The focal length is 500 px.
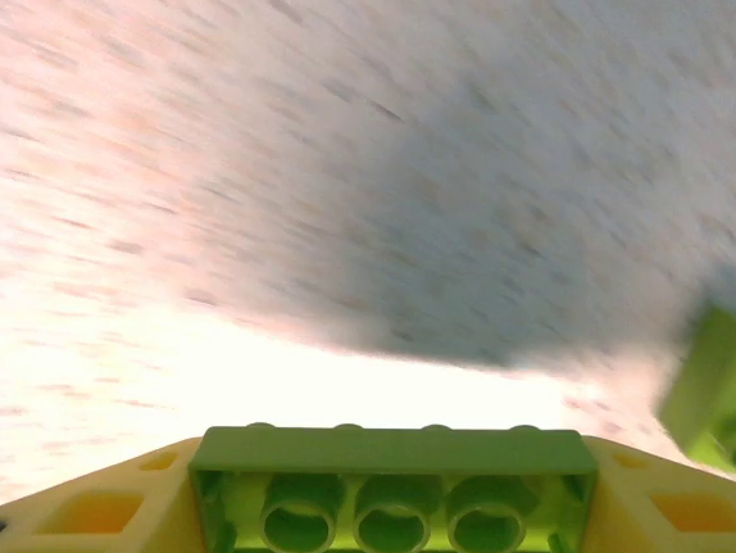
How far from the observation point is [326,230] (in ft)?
0.416

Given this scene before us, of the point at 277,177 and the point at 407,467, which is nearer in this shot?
the point at 407,467

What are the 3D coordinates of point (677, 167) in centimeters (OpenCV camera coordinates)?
(6.9, -2.4, 10.9)

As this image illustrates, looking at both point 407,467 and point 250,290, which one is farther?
point 250,290

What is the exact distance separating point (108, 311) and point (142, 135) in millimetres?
51

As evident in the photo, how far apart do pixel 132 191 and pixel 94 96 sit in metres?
0.025

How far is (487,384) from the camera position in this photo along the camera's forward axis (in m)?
0.129

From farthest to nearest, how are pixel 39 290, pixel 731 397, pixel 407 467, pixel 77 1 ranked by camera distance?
pixel 39 290, pixel 77 1, pixel 731 397, pixel 407 467

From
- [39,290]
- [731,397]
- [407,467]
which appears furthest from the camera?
[39,290]

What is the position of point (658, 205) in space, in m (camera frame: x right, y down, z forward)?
(0.066, -0.016, 0.112)

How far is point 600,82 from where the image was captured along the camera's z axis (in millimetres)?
108

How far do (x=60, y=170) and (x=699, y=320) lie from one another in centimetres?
16.7

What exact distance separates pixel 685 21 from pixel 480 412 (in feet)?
0.332

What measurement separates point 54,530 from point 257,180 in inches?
3.29

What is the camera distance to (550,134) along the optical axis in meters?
0.112

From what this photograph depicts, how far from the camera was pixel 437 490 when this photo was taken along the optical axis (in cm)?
7.7

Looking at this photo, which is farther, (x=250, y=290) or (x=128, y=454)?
(x=128, y=454)

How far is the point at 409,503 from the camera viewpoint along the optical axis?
74 mm

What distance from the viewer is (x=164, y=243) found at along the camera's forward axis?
13.5 centimetres

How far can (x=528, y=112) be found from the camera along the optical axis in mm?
112

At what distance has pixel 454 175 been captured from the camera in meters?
0.118

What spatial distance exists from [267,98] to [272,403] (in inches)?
3.19

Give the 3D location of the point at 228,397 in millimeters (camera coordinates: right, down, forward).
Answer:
(-39, 34, 144)
